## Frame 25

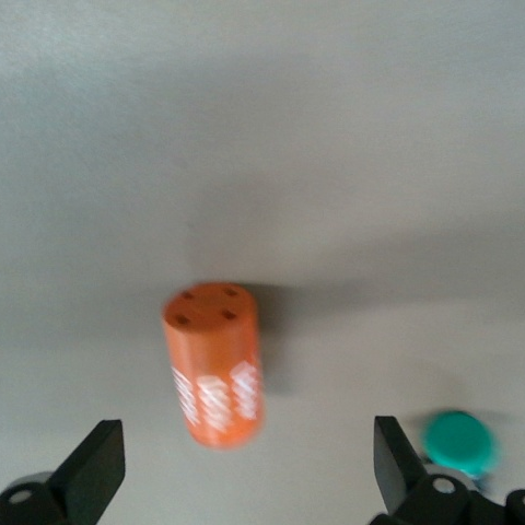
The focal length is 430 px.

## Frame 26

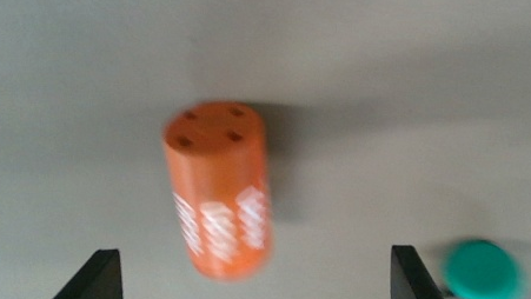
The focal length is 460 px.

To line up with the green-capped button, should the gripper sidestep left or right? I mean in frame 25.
Right
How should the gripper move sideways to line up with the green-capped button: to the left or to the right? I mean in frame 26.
Right
